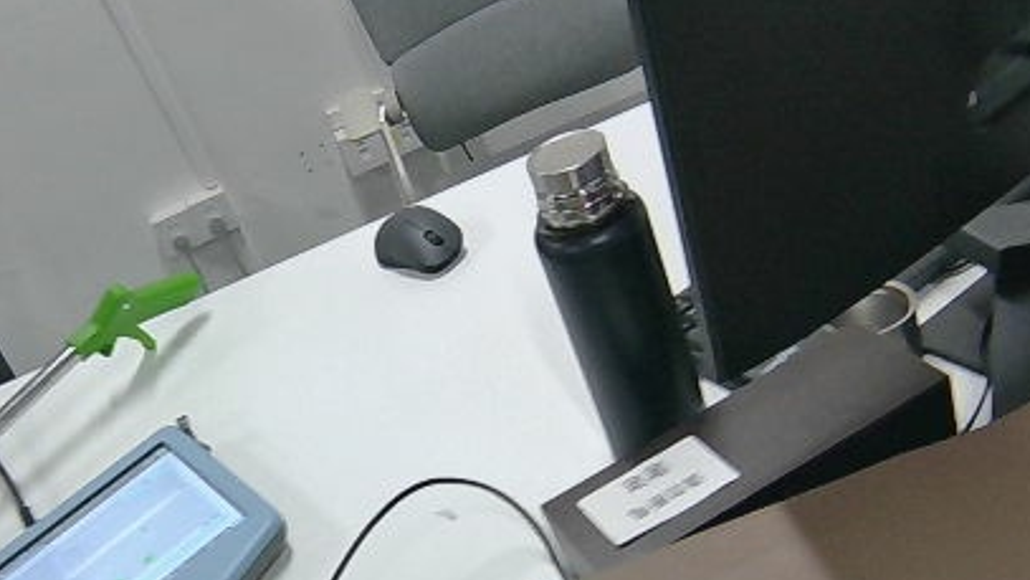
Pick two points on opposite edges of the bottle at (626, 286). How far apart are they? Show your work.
True size ≈ 6.4 cm
Opposite edges: (560, 309), (663, 274)
Size in the image = √((663 - 560)² + (309 - 274)²) = 109 px
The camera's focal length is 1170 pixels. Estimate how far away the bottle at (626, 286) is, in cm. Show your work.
Depth = focal length · true size / size in the image = 1170 · 6.4 / 109 = 68.7 cm
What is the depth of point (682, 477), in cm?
66.7
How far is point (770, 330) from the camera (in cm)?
60.2
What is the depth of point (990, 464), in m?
0.54
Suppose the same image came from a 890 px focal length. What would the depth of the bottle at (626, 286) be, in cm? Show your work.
Depth = focal length · true size / size in the image = 890 · 6.4 / 109 = 52.3 cm
